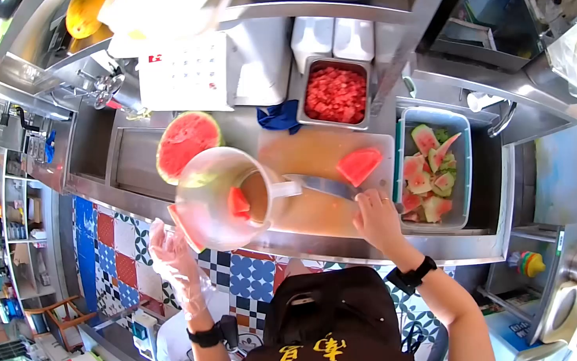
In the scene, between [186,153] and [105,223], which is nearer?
[186,153]

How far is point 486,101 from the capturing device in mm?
492

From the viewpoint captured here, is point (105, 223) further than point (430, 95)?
Yes

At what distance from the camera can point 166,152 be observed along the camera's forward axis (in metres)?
0.61

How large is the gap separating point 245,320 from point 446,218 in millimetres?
1503

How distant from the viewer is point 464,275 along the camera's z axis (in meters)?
1.25

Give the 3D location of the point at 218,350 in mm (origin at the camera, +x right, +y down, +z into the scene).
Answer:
(-136, 324, 361)

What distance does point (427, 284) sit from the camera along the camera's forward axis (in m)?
0.36

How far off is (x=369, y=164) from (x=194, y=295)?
20.30 inches

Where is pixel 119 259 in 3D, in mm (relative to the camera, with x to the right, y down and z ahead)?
(-1694, 827, 1893)

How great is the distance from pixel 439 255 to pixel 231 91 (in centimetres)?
269.0

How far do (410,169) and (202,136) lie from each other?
2.119ft

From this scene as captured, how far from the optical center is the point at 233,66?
365 millimetres

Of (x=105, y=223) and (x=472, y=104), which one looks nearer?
(x=472, y=104)

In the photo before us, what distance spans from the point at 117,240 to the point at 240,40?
230.1cm

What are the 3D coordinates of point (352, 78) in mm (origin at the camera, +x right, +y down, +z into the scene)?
(152, -244, 530)

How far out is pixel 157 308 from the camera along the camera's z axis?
70.80 inches

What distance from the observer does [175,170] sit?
586 mm

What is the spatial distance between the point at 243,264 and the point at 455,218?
1322 millimetres

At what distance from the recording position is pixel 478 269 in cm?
116.3

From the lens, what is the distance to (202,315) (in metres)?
0.37
